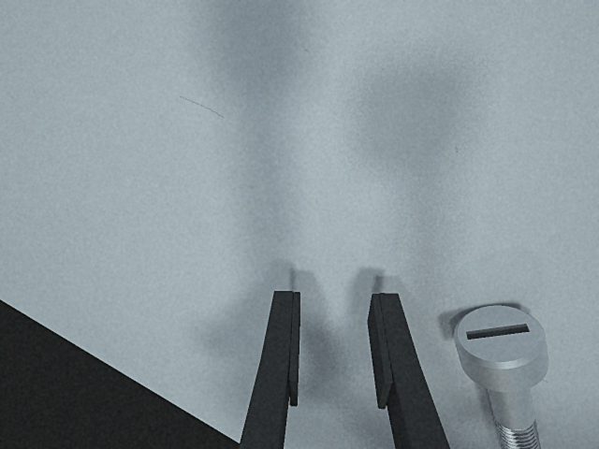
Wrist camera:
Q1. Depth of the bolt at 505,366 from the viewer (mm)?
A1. ~134 mm

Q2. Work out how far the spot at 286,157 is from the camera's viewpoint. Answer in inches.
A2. ~5.5 in

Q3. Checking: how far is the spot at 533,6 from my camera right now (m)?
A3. ~0.105 m

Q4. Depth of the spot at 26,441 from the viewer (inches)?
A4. ~12.6 in

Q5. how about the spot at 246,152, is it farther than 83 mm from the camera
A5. Yes

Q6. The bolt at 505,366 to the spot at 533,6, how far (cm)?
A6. ~11.0 cm

